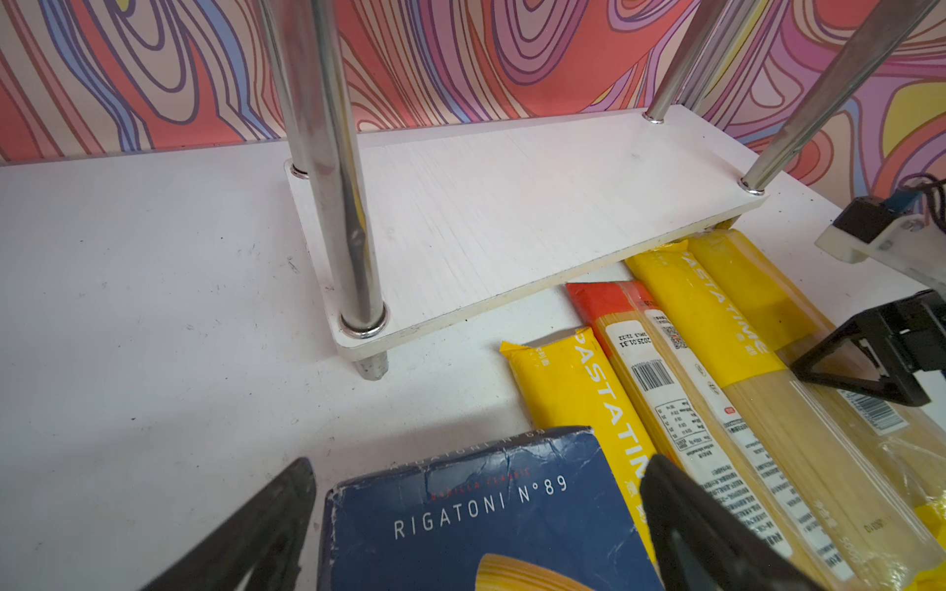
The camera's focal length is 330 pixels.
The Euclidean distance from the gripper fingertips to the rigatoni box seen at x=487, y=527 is 0.080 meters.
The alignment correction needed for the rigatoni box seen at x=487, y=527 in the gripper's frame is 0.006 meters to the right and 0.074 meters down.
